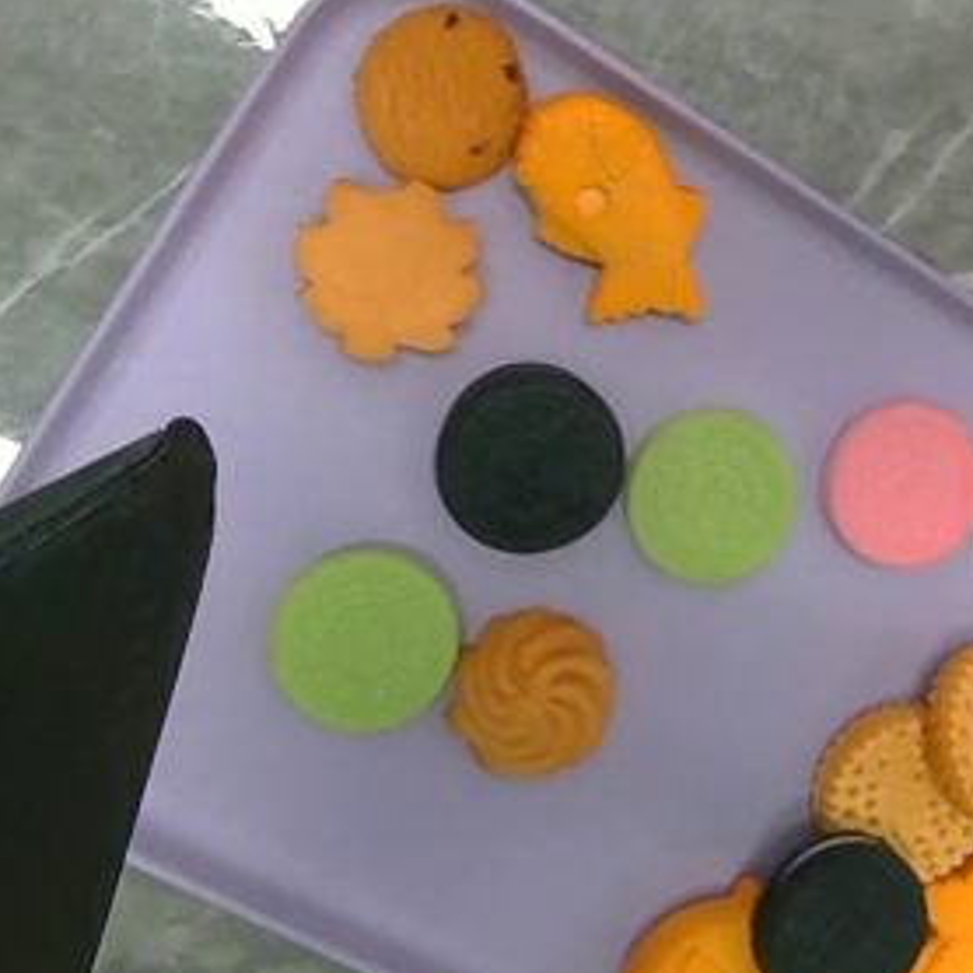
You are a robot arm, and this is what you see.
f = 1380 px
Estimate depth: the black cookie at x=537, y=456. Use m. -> 0.330 m
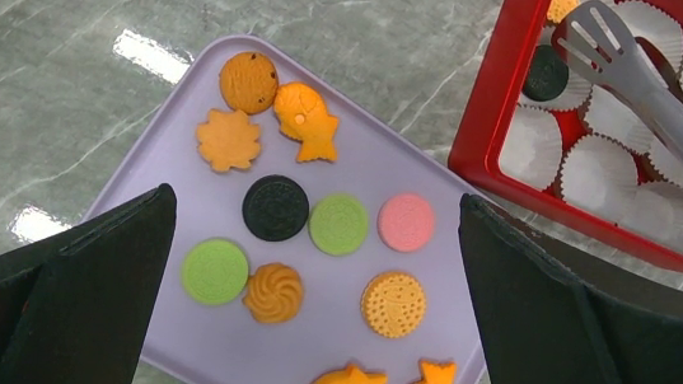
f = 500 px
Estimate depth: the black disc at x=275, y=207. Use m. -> 0.342 m
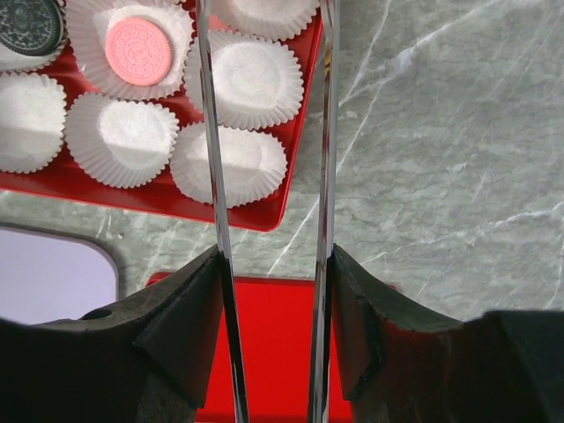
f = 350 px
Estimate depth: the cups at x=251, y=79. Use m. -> 0.249 m
